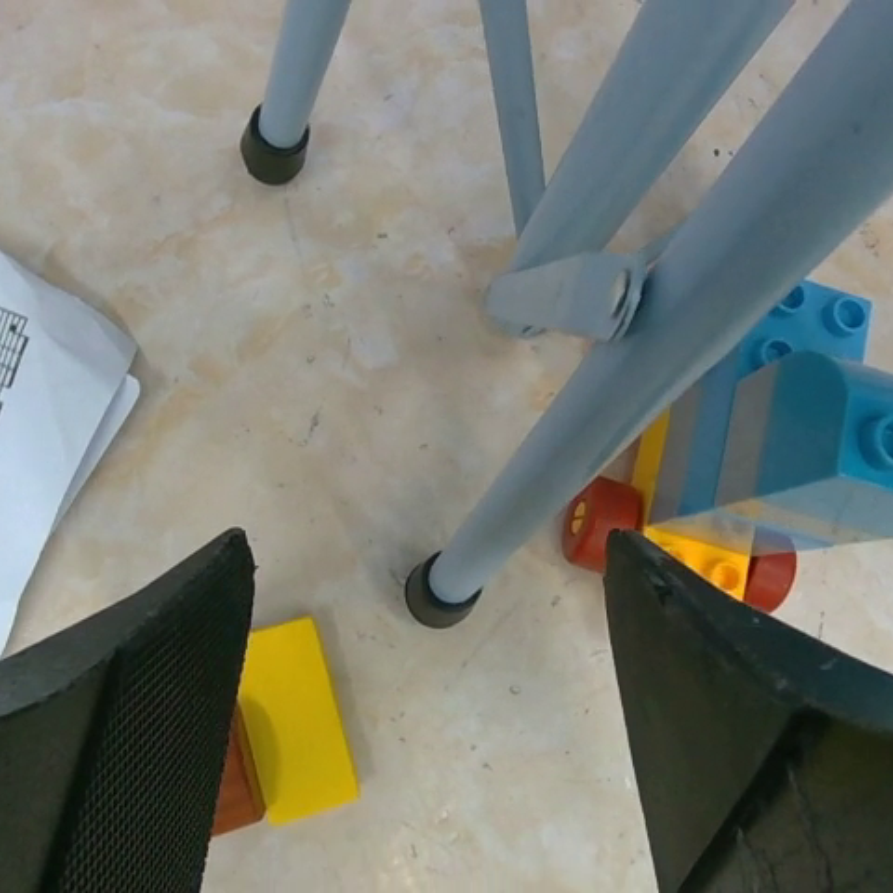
Does the direction the gripper faces take it within 2 inches of the yellow block @ (287, 693)? Yes or no? Answer: no
